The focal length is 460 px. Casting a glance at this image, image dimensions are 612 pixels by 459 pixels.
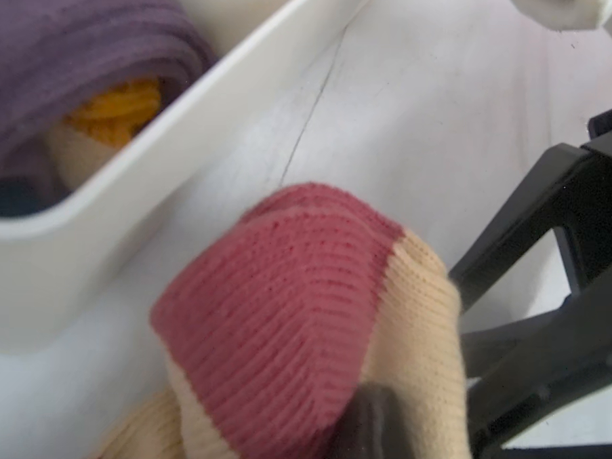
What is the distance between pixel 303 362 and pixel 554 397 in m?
0.05

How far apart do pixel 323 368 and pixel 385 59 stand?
0.15m

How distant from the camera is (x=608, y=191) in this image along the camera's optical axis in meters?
0.12

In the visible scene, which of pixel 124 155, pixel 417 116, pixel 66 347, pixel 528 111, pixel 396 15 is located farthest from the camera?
pixel 528 111

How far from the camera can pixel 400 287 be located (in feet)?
0.30

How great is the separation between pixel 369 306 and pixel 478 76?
0.576ft

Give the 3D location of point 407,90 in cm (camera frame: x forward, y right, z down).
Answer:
(19.1, 4.5, -5.7)

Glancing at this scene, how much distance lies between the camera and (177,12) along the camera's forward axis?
96 millimetres

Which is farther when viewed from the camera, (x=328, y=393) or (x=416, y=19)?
(x=416, y=19)

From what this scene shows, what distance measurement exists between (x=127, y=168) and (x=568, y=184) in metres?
0.12

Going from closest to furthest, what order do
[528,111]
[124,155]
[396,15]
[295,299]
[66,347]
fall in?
[124,155] < [295,299] < [66,347] < [396,15] < [528,111]

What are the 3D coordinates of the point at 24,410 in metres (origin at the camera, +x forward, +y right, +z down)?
(0.105, -0.054, 0.032)

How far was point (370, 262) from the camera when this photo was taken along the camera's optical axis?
8.8cm

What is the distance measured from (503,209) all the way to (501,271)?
18 mm

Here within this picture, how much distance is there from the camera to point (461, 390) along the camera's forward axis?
0.321 ft

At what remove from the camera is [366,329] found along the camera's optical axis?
89 millimetres

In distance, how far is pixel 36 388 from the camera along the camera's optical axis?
107 mm

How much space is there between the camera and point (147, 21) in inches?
3.42

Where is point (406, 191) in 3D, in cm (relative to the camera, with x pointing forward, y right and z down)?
(17.0, 3.9, -1.4)

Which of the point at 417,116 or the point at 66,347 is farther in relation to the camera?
the point at 417,116

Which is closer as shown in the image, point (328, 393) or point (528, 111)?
point (328, 393)

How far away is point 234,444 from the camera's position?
0.08 meters
